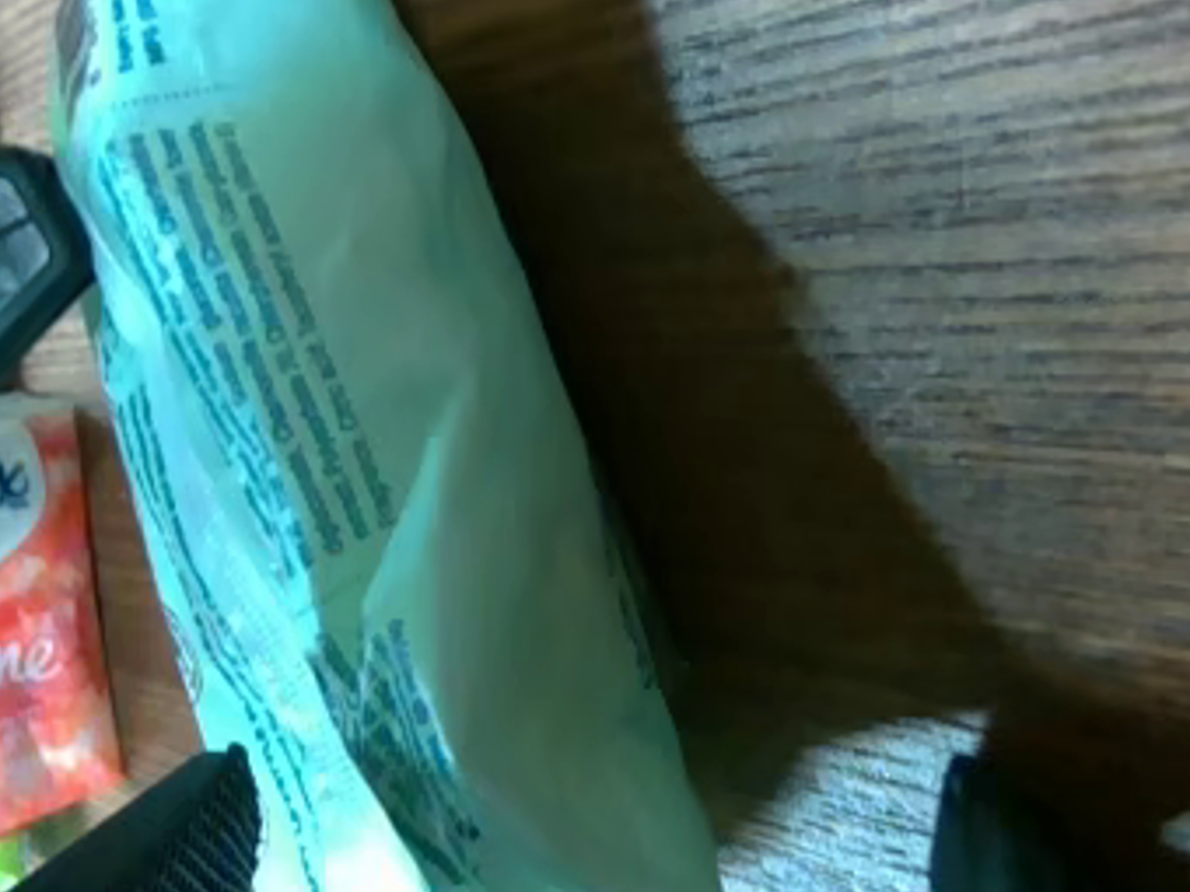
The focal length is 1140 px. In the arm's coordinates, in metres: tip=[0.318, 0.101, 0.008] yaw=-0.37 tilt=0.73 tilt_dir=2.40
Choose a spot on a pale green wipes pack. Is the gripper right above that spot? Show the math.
Pale green wipes pack: at (383, 547)
Going straight down, the gripper lands at: (592, 808)
Offset right in the image: about -0.016 m
Offset up in the image: about 0.022 m
Image right, in the arm's axes = (cos(yaw), sin(yaw)) = (cos(-0.37), sin(-0.37)) = (0.932, -0.362)
Image up, in the arm's axes = (-sin(yaw), cos(yaw)) = (0.362, 0.932)
Move = offset right * image right + offset up * image up = -0.016 * (0.932, -0.362) + 0.022 * (0.362, 0.932) = (-0.007, 0.026) m
Target = tip + move = (0.318, 0.101) + (-0.007, 0.026) = (0.311, 0.127) m
Distance to move = sqrt((-0.007)^2 + 0.026^2) = 0.027 m
Lined up (within 0.02 m)? 0.027 >= 0.02, so no
